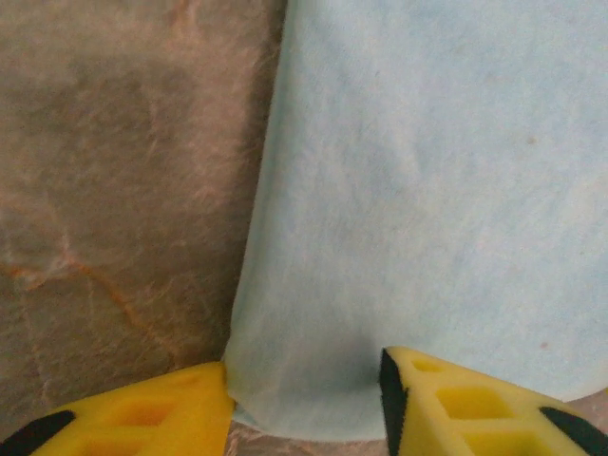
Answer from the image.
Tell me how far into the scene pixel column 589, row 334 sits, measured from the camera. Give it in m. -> 0.147 m or so.
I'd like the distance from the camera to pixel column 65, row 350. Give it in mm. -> The depth is 78 mm.
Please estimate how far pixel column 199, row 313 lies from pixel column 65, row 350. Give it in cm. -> I'd say 2.9 cm.
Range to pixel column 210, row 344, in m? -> Estimated at 0.092 m.
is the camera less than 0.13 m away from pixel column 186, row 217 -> Yes.
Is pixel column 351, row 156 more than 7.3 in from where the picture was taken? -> No.
